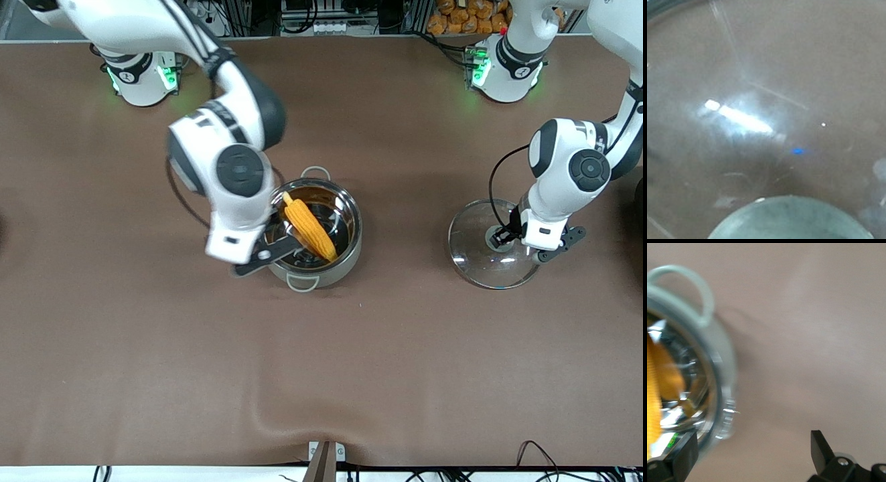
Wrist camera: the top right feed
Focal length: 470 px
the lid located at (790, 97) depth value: 192 mm
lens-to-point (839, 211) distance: 167 mm
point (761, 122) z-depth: 195 mm
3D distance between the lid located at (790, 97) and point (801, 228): 57 mm
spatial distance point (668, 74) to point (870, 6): 86 mm
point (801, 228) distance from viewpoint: 158 mm
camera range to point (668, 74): 197 mm
